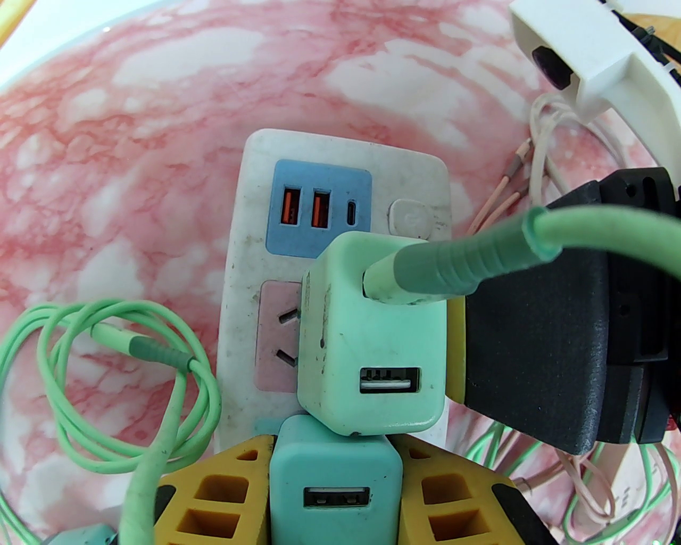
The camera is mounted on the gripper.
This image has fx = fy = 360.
How far apart, point to point, are the spot at pixel (x=521, y=412) and the spot at pixel (x=254, y=412) in centimeters? 7.5 centimetres
How far apart, point to point, are the spot at pixel (x=522, y=372) and the spot at pixel (x=560, y=446) in centimeters? 2.2 centimetres
How far apart, point to point, are the spot at pixel (x=50, y=209) and the spot at pixel (x=491, y=325) in centimeters? 18.0 centimetres
